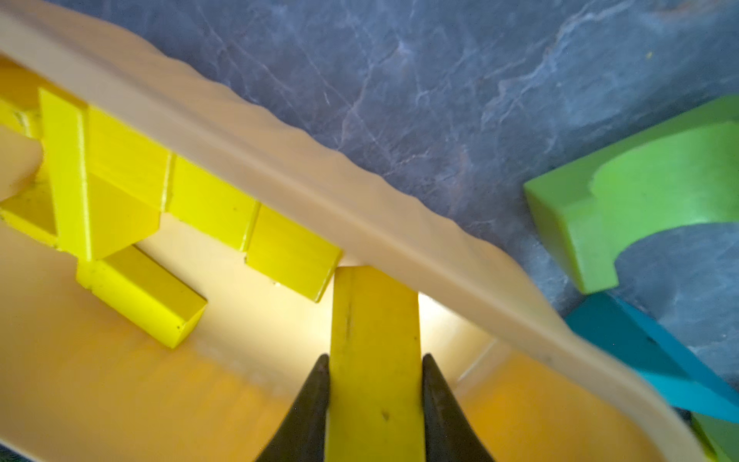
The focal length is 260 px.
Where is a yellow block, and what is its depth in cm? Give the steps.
Location: (375, 411)
Edges: (329, 364), (421, 364)
Size in pixels = 421 - 329 = 92 px
Real size ≈ 2.7 cm
Distance = focal length × real size / size in pixels = 260 × 2.7 / 92 = 7.6 cm
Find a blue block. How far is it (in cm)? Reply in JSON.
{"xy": [606, 321], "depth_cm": 9.8}
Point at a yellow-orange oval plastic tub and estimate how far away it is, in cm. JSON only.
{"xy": [104, 395], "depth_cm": 12.2}
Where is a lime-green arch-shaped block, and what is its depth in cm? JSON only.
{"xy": [660, 181], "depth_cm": 7.8}
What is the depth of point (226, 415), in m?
0.140
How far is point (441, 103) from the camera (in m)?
0.091
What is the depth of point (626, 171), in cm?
7.8
